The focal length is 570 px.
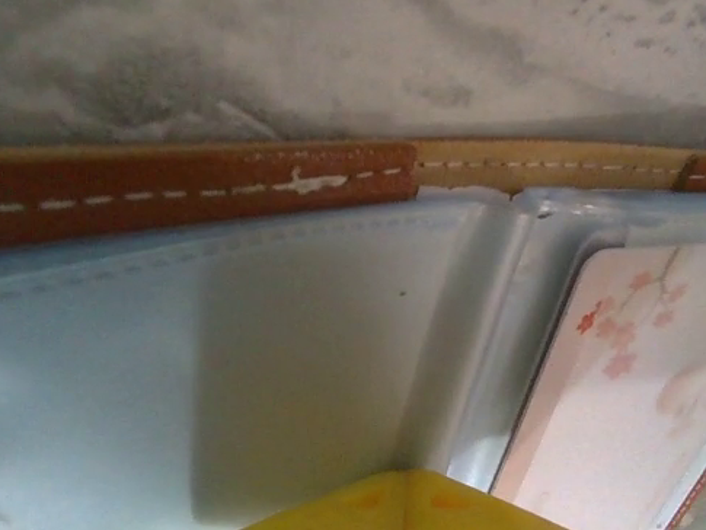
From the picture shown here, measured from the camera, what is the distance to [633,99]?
7.4 centimetres

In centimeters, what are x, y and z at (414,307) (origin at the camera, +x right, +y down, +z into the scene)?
(0.7, 0.5, 6.9)

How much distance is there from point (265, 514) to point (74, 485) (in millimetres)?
26

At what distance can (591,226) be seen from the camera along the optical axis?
69mm

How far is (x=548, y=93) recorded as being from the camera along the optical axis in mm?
67

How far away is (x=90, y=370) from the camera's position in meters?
0.054

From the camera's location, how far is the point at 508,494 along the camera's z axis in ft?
0.312

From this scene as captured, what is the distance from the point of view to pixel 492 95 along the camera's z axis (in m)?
0.063

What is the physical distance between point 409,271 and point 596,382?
0.140ft

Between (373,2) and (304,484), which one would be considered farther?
(304,484)

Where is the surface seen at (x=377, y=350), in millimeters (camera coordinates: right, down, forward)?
(3, 10, 70)

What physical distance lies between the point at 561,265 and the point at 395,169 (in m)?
0.027

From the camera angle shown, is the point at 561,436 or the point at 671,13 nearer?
the point at 671,13

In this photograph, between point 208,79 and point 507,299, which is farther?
point 507,299

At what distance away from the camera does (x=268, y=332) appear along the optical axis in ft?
0.200

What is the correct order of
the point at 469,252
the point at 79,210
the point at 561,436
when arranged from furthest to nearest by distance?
the point at 561,436, the point at 469,252, the point at 79,210

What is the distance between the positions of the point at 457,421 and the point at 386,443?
11mm

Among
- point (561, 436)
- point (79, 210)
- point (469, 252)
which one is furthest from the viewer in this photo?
point (561, 436)

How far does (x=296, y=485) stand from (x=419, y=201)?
1.63 inches

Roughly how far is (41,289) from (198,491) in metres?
0.033

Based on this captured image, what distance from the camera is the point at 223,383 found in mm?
61

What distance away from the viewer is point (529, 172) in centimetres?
6.8

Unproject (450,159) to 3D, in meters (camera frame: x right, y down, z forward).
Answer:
(0.011, -0.012, 0.063)
